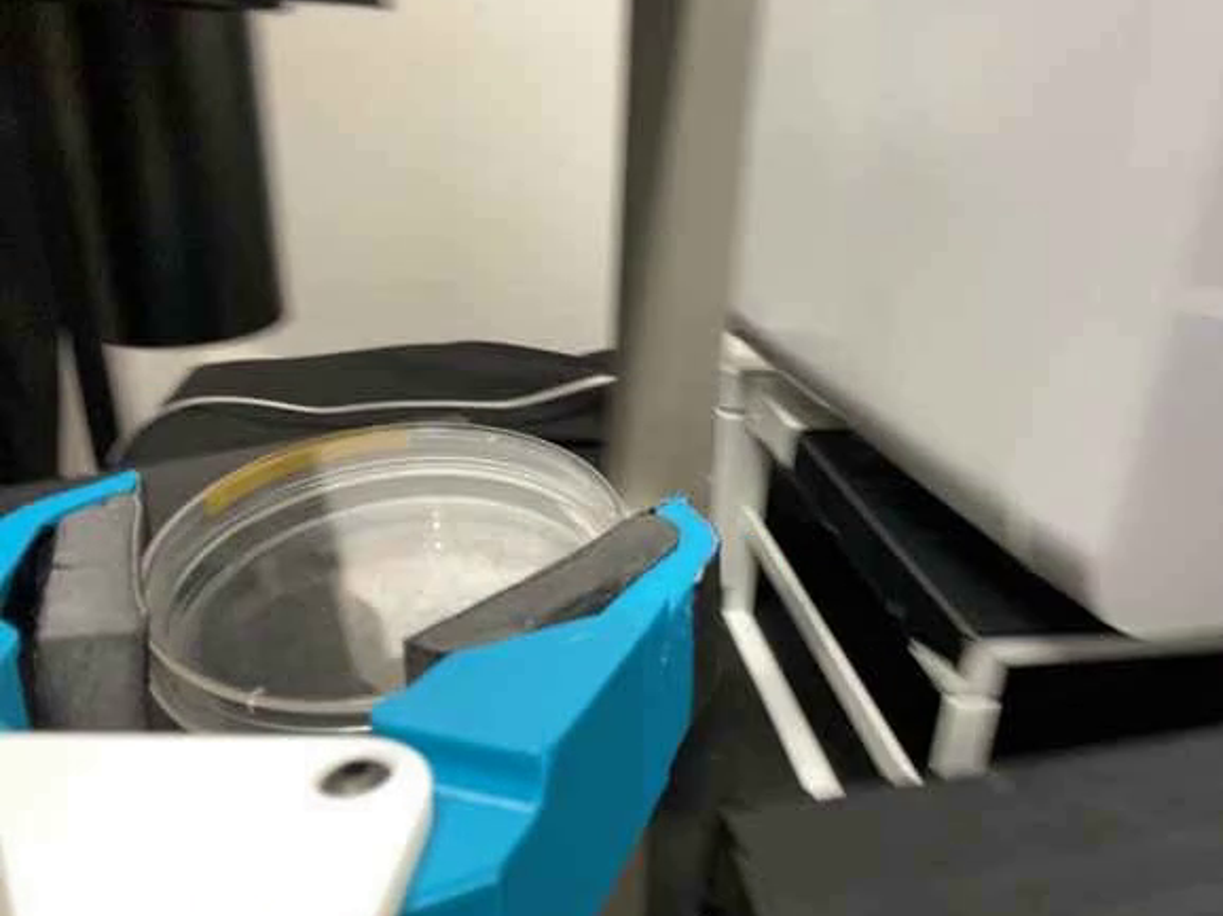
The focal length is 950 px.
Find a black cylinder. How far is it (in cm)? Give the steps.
Location: (166, 72)
Opposite edges: (164, 5), (193, 344)
Apparent size = √((193 − 164)² + (344 − 5)²) = 340 px
Actual size ≈ 7.0 cm
Depth = focal length × actual size / apparent size = 950 × 7.0 / 340 = 19.6 cm
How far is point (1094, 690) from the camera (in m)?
0.306
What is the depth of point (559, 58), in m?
0.875
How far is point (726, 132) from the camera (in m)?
0.267
